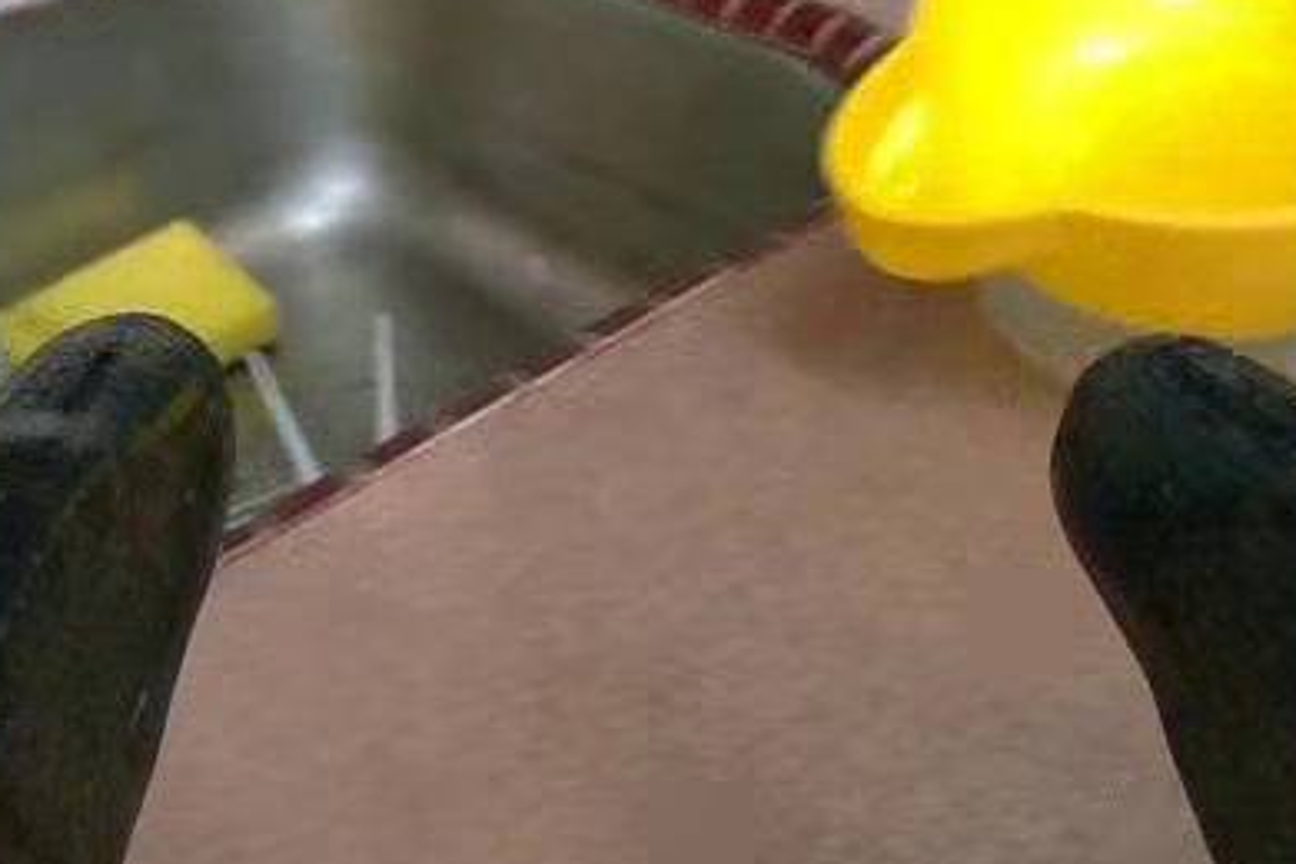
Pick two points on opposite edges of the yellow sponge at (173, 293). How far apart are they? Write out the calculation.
Physical size ≈ 9.2 cm
Endpoints: (38, 291), (267, 295)
Apparent size = √((267 - 38)² + (295 - 291)²) = 229 px
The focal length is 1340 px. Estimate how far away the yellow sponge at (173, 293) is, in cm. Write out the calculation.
Distance from the camera = focal length × physical size / apparent size = 1340 × 9.2 / 229 = 53.8 cm
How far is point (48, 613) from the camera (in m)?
0.070
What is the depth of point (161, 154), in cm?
55.3
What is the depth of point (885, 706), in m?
0.200
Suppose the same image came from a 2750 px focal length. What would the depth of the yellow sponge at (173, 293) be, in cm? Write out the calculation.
Distance from the camera = focal length × physical size / apparent size = 2750 × 9.2 / 229 = 110.5 cm
